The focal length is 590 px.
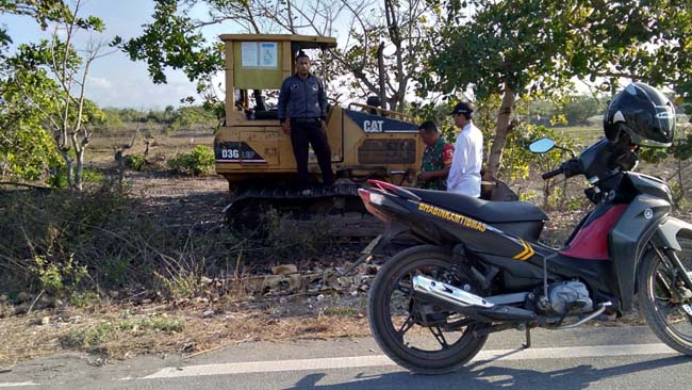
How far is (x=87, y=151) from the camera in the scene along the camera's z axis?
76.5 ft

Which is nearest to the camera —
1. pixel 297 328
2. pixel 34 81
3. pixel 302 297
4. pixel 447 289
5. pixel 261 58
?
pixel 447 289

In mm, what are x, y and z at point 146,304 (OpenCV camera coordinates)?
(-1904, 1041, 5621)

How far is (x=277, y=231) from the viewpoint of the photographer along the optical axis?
7.36m

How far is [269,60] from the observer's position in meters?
8.17

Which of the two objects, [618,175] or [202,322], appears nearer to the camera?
[618,175]

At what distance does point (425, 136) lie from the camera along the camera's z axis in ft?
21.6

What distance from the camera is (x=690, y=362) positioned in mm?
3941

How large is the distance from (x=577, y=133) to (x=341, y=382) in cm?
1241

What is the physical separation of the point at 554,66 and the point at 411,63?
2857mm

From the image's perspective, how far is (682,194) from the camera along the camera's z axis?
9.23 m

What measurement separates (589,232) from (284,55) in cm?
530

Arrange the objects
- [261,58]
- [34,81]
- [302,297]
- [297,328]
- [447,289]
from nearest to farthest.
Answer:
[447,289]
[297,328]
[302,297]
[261,58]
[34,81]

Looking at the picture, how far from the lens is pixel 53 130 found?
453 inches

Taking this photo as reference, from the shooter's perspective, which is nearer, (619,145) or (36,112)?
(619,145)

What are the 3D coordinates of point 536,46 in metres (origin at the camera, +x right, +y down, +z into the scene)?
(2.65, -2.07, 8.21)

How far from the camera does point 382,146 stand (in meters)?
8.62

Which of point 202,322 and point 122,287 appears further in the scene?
point 122,287

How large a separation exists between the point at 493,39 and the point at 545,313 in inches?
203

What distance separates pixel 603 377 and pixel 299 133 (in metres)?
5.02

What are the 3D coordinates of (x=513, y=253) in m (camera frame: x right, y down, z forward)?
(1.08, 0.37, 3.81)

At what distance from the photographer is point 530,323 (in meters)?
3.79

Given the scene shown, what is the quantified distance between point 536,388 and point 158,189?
40.5 feet
